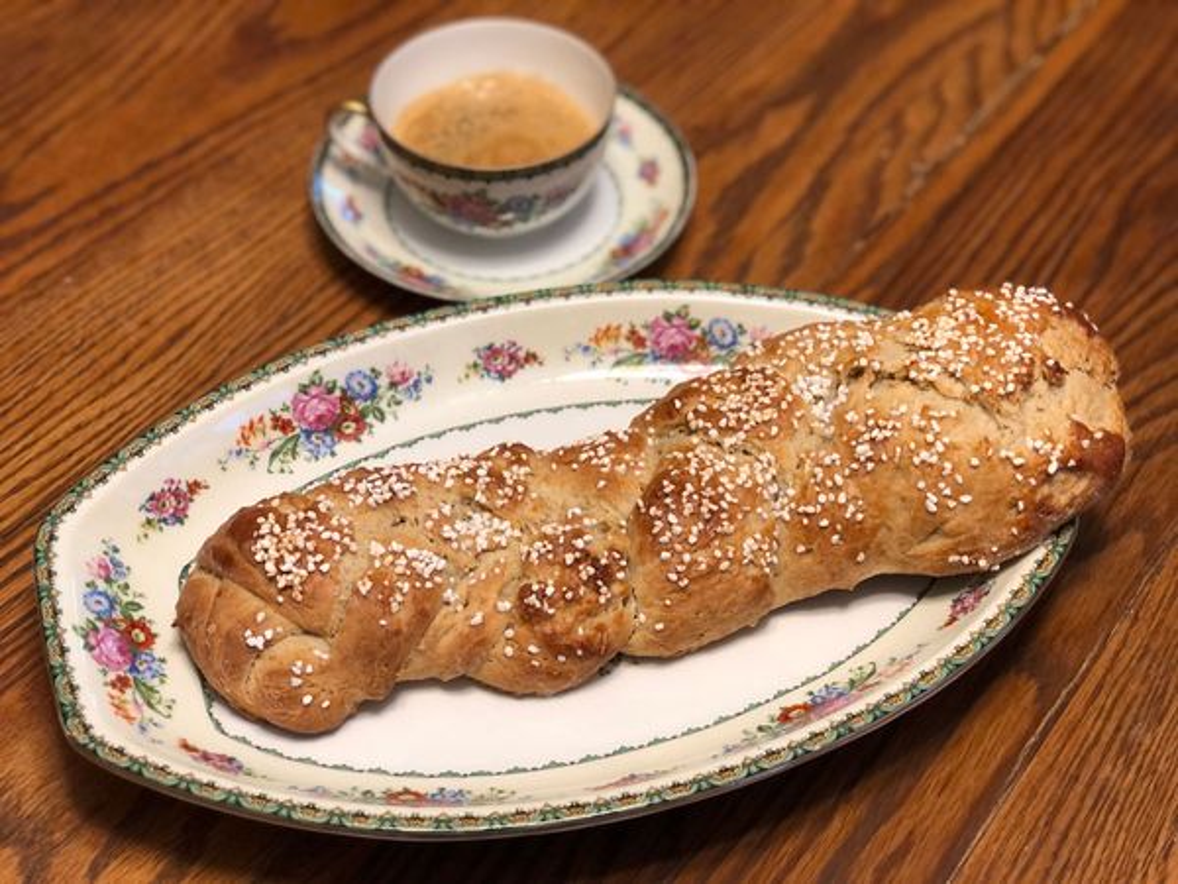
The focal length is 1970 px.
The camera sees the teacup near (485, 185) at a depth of 76.0 centimeters.
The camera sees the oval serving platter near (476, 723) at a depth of 62.3 centimeters.
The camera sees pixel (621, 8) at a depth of 92.2 centimeters.
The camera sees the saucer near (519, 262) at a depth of 79.4 centimeters.
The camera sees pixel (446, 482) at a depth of 63.5 centimeters.
